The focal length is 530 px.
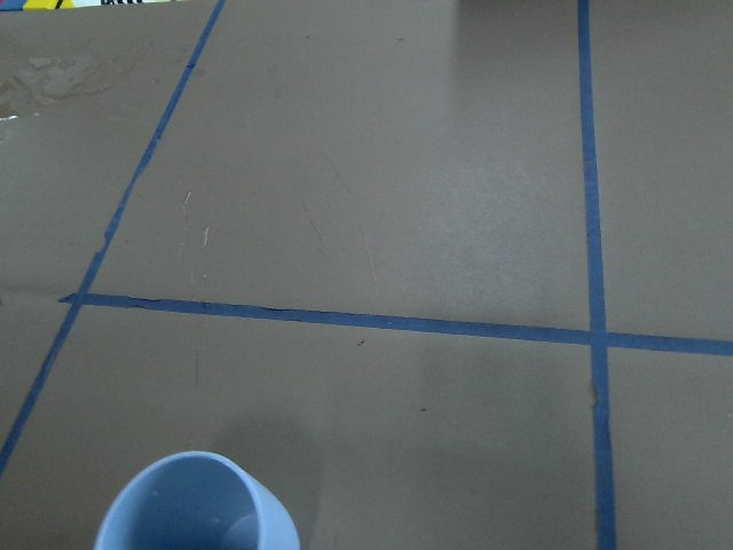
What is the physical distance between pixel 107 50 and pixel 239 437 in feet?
1.605

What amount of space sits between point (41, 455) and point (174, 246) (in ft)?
0.589

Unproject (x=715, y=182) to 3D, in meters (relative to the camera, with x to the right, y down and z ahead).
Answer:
(0.258, -0.067, 0.393)

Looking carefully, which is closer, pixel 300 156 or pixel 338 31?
pixel 300 156

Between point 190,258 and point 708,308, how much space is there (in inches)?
15.00

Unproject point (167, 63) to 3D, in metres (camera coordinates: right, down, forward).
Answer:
(-0.217, -0.227, 0.573)

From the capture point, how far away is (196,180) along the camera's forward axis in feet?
1.570

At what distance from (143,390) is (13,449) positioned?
0.327 ft

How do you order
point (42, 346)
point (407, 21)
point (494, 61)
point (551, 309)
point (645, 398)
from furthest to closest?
1. point (407, 21)
2. point (494, 61)
3. point (42, 346)
4. point (551, 309)
5. point (645, 398)

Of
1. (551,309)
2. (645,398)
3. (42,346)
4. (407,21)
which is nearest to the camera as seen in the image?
(645,398)

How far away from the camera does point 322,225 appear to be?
43.1 centimetres

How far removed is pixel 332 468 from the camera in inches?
13.13

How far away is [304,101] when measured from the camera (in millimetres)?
508

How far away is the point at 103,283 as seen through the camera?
1.432 ft

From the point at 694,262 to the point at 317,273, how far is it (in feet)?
0.877

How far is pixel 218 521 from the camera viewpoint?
0.311 meters

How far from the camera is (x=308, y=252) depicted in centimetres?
41.9

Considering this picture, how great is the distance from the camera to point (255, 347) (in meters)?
0.385

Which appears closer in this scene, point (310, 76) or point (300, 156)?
point (300, 156)

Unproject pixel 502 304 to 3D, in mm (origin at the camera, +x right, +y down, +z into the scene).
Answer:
(94, 22, 371)

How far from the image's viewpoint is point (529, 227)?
0.399 m

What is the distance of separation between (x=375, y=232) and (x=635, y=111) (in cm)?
23.9
